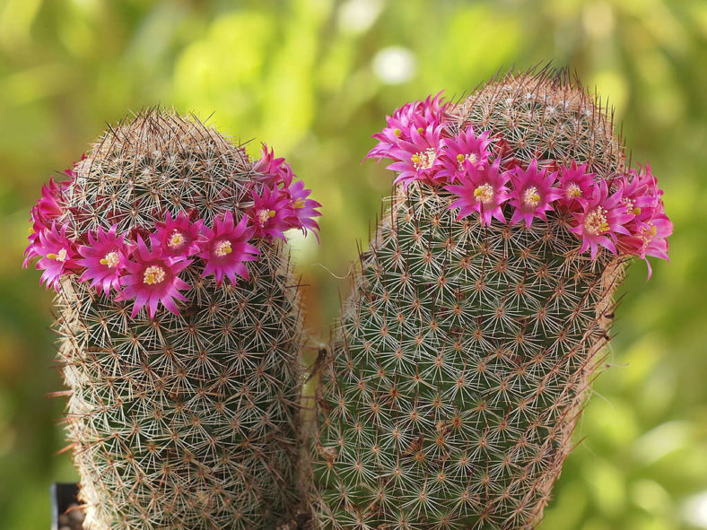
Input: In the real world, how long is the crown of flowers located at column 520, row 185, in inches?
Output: 2.9 in.
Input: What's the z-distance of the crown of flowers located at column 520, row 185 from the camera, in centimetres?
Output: 25.2 cm.
